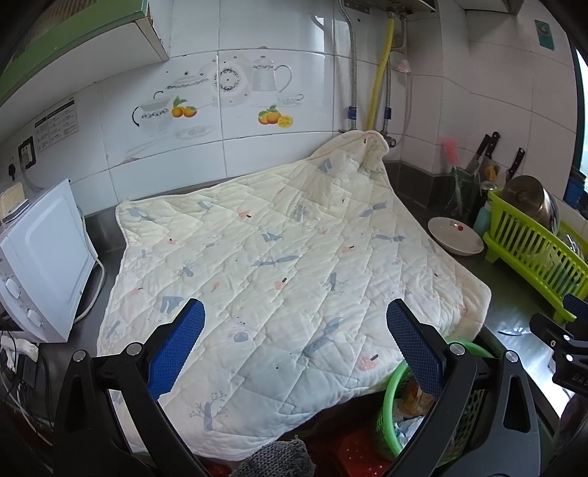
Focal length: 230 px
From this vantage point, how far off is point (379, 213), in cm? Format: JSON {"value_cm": 59.4}
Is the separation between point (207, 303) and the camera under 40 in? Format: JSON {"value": true}
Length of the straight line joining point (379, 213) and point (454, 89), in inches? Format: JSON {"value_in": 22.2}
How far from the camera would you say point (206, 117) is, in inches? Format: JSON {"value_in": 18.9}
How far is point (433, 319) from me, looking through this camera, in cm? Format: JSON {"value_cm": 32.7}
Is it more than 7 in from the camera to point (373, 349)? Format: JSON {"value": true}
